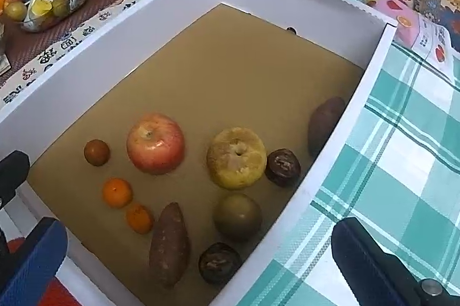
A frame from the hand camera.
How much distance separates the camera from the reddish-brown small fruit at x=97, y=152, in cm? 36.0 cm
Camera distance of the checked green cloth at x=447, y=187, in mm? 320 mm
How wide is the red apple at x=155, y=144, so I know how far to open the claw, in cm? 6.5 cm
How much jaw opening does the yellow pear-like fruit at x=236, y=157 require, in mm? 63 mm
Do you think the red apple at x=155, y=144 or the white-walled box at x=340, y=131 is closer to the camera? the white-walled box
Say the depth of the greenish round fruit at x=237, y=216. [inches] 11.5 in
